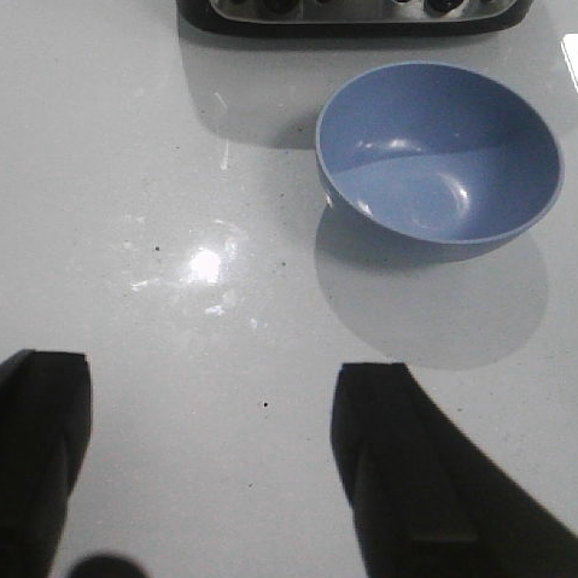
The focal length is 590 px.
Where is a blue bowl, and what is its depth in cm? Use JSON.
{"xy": [431, 150], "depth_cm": 39.4}
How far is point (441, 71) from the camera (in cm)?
37.0
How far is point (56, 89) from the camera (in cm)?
44.1
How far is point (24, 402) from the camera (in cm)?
9.7
